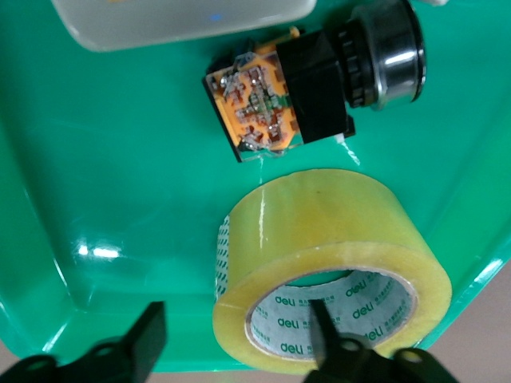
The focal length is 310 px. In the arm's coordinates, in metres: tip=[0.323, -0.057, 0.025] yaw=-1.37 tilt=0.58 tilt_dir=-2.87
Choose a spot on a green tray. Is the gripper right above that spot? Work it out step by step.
Green tray: at (120, 167)
Going straight down, the gripper lands at: (238, 311)
Offset right in the image ≈ -0.050 m
Offset up in the image ≈ 0.074 m
Image right, in the arm's axes = (cos(yaw), sin(yaw)) = (cos(-1.37), sin(-1.37)) = (0.199, -0.980)
Image up, in the arm's axes = (-sin(yaw), cos(yaw)) = (0.980, 0.199)
Move = offset right * image right + offset up * image up = -0.050 * (0.199, -0.980) + 0.074 * (0.980, 0.199) = (0.063, 0.064) m
Goal = tip + move = (0.323, -0.057) + (0.063, 0.064) = (0.386, 0.007) m
Length of the move = sqrt(0.063^2 + 0.064^2) = 0.090 m
Lined up (within 0.02 m)? 0.090 >= 0.02, so no
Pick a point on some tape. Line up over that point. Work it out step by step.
Tape: at (325, 234)
Going straight down, the gripper lands at: (238, 311)
Offset right in the image ≈ 0.037 m
Offset up in the image ≈ 0.063 m
Image right, in the arm's axes = (cos(yaw), sin(yaw)) = (cos(-1.37), sin(-1.37)) = (0.199, -0.980)
Image up, in the arm's axes = (-sin(yaw), cos(yaw)) = (0.980, 0.199)
Move = offset right * image right + offset up * image up = 0.037 * (0.199, -0.980) + 0.063 * (0.980, 0.199) = (0.069, -0.024) m
Goal = tip + move = (0.323, -0.057) + (0.069, -0.024) = (0.392, -0.081) m
Length of the move = sqrt(0.069^2 + (-0.024)^2) = 0.073 m
Lined up before the move (within 0.02 m)? 0.073 >= 0.02, so no
